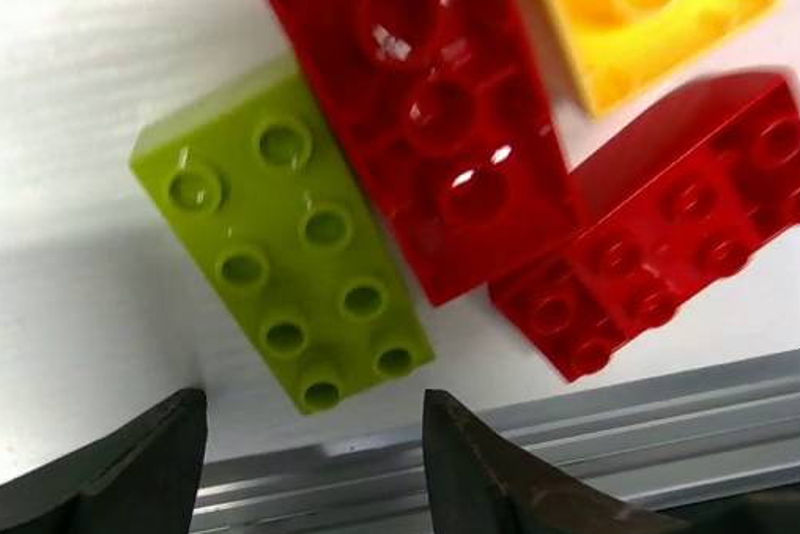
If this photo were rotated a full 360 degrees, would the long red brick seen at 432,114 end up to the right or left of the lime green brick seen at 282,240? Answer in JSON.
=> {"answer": "right"}
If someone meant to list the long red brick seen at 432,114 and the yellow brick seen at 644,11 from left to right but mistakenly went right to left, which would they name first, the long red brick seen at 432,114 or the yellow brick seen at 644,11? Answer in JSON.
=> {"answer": "the yellow brick"}
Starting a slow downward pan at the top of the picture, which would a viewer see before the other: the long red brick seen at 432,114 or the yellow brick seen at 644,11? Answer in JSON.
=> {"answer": "the yellow brick"}
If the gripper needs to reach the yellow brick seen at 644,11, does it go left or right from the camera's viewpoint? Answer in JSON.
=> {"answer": "right"}
